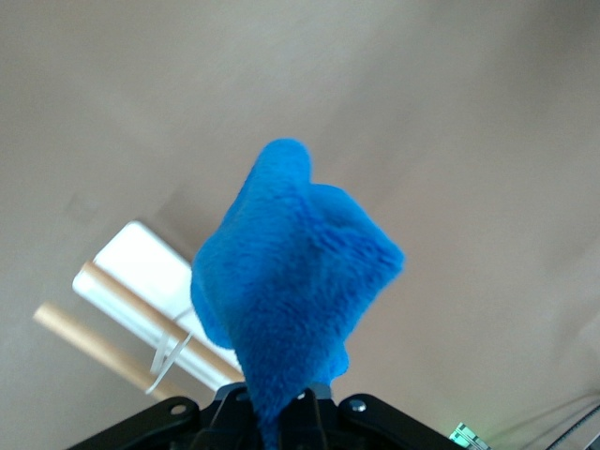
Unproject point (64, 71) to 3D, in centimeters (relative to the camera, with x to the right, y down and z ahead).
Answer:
(-25.8, -17.0, 38.9)

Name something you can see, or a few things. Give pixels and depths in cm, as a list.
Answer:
- brown table (451, 121): 49.1 cm
- rack (141, 271): 44.1 cm
- fluffy blue towel (292, 294): 13.1 cm

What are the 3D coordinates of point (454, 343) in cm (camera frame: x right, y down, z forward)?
(23.6, 17.9, 56.4)

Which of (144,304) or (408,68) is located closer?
(144,304)

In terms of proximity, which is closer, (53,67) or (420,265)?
(53,67)

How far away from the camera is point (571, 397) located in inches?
25.11

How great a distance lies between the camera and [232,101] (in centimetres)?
42.9

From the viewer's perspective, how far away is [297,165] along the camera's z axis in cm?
16.2

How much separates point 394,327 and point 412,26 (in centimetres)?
40.9

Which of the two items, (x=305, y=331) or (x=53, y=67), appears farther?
(x=53, y=67)

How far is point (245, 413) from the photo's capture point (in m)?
0.108

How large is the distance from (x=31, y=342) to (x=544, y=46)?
770 millimetres

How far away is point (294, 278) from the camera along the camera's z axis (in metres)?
0.132

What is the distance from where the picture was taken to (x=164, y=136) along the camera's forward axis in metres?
0.422

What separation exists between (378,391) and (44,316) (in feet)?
1.481

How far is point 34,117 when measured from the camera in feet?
1.285

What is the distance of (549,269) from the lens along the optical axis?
0.573 m

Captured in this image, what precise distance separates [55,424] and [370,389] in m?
0.429
